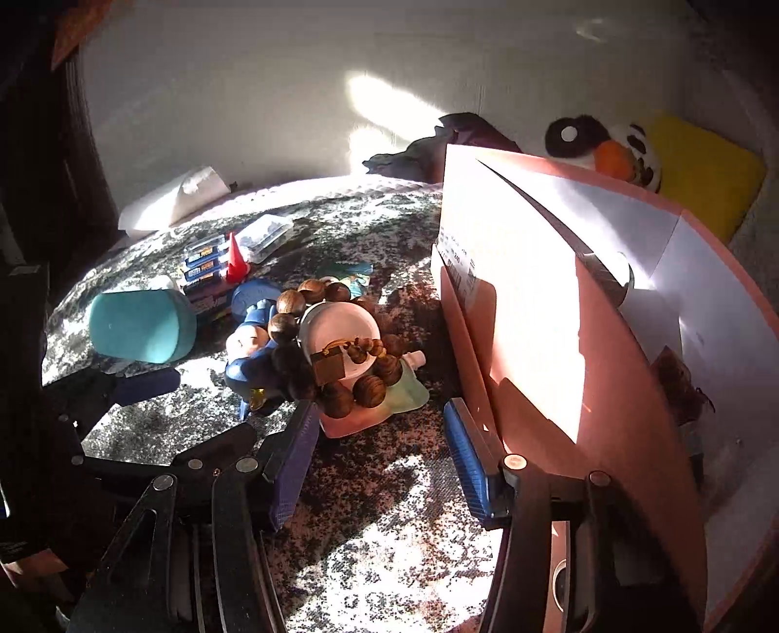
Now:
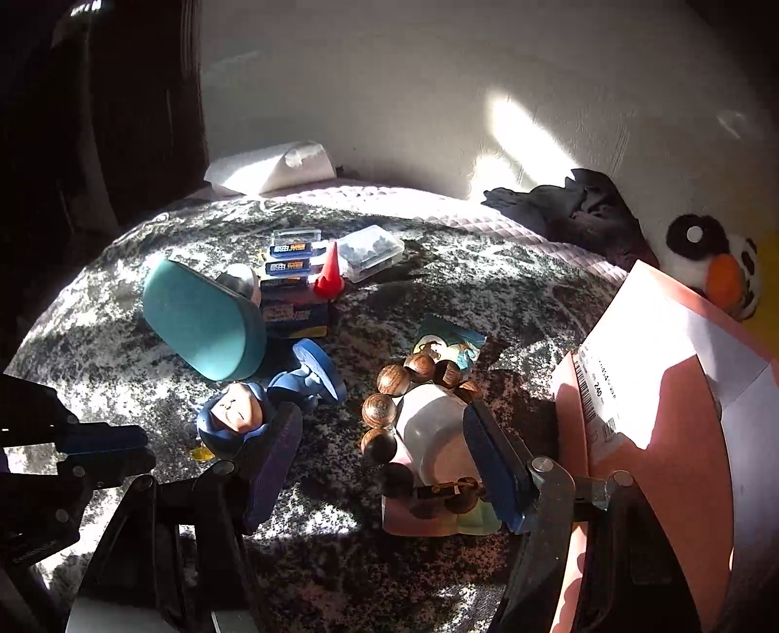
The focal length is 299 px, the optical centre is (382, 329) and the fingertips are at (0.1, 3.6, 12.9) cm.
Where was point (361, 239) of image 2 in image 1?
[256, 228]
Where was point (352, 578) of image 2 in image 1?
[306, 488]
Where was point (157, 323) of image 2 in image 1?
[107, 347]
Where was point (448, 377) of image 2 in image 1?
[339, 293]
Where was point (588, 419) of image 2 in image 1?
[457, 285]
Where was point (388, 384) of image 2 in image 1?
[285, 306]
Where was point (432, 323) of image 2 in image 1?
[325, 269]
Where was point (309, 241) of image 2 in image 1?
[216, 245]
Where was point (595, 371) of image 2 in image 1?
[452, 246]
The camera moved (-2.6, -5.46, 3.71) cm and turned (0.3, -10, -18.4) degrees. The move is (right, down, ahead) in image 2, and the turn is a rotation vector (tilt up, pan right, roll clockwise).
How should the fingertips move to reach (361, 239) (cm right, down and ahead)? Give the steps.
Same point in image 1: (256, 228)
Lens distortion: too large to triangulate
Depth ≈ 29.0 cm
Right of the camera ≈ -2.1 cm
Down from the camera ≈ -9.0 cm
Offset = (right, down, depth) - fingertips = (-2.1, -9.0, 29.0) - (0.1, 3.6, 12.9) = (-2.2, -12.6, 16.1) cm
Would the fingertips close on that exact spot? no
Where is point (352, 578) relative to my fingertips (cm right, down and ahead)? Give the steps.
Same point in image 1: (306, 488)
Lens distortion: too large to triangulate
Depth ≈ 11.6 cm
Right of the camera ≈ -1.6 cm
Down from the camera ≈ 13.0 cm
Offset = (right, down, depth) - fingertips = (-1.6, 13.0, 11.6) - (0.1, 3.6, 12.9) = (-1.7, 9.4, -1.3) cm
Would the fingertips close on that exact spot? no
